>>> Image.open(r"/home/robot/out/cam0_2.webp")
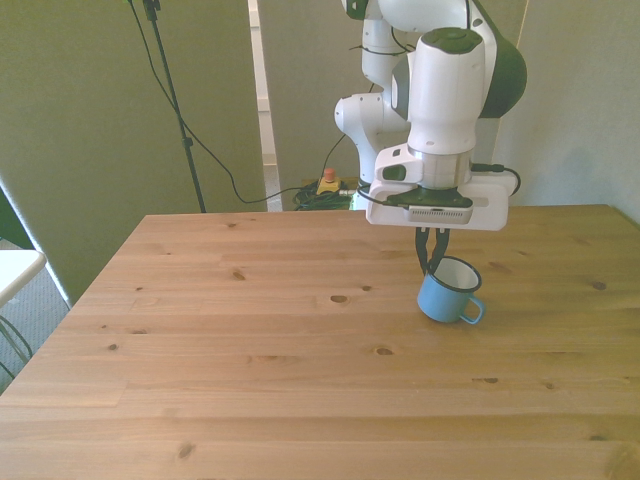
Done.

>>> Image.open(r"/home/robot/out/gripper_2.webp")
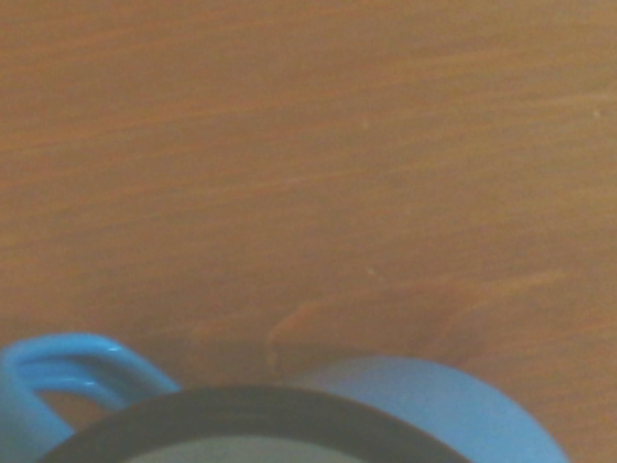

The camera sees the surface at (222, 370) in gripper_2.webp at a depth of 23 cm.
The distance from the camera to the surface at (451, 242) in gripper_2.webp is 23 cm.
